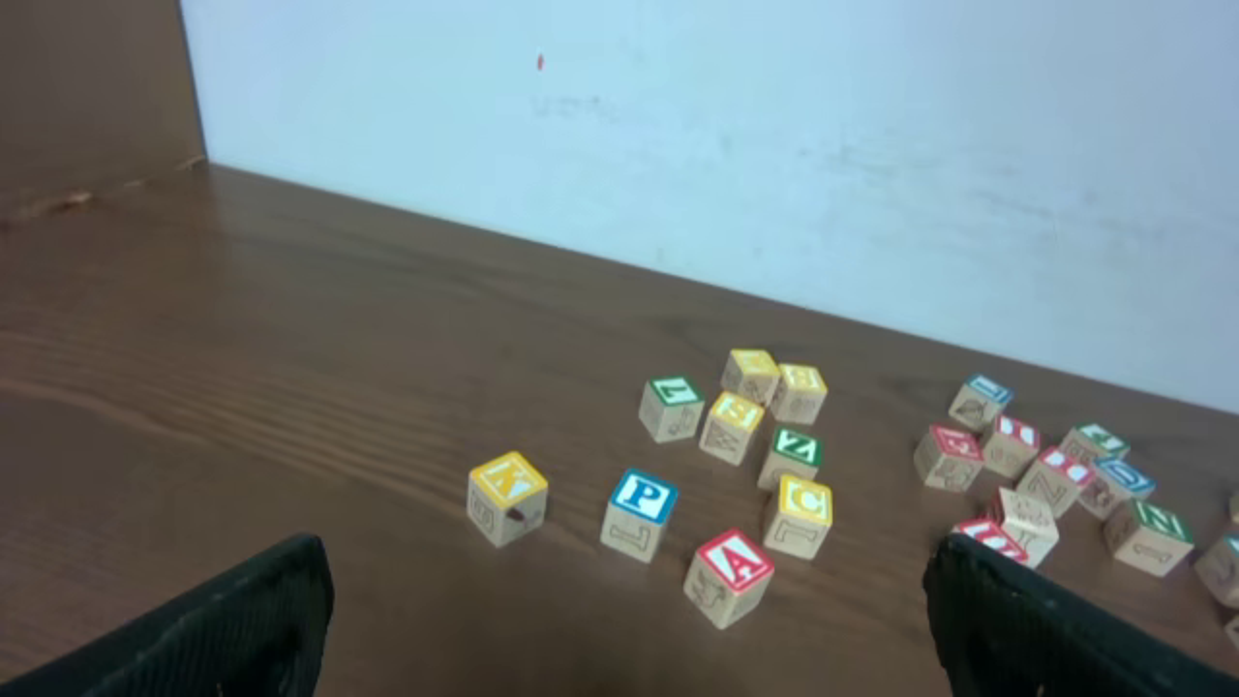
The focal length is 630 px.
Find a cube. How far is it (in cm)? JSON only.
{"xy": [728, 570], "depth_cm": 29.8}
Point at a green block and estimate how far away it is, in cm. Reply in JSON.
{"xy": [794, 444], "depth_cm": 38.6}
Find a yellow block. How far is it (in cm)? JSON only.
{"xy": [510, 481], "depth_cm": 32.1}
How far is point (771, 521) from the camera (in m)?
0.348
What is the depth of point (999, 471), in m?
0.447
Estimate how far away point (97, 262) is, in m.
0.472
